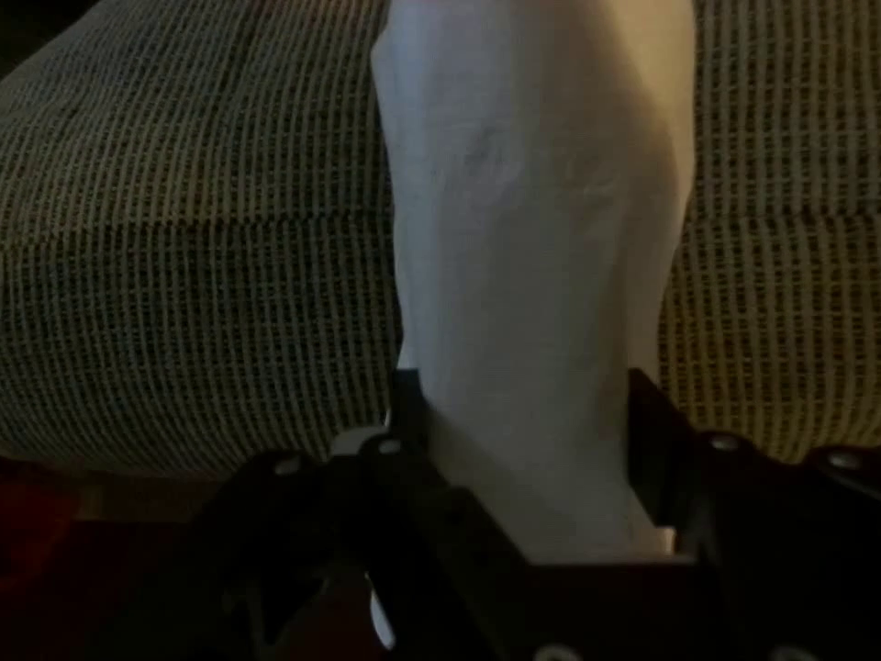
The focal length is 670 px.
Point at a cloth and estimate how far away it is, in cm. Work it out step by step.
Pixel: (533, 90)
Endpoints: (397, 280), (665, 280)
Size in pixels = 665 - 397 = 268 px
Actual size ≈ 6.2 cm
Distance from the camera = focal length * actual size / size in pixels = 670 * 6.2 / 268 = 15.5 cm
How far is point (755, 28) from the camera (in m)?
0.212
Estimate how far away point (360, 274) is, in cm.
23.4
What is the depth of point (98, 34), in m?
0.323
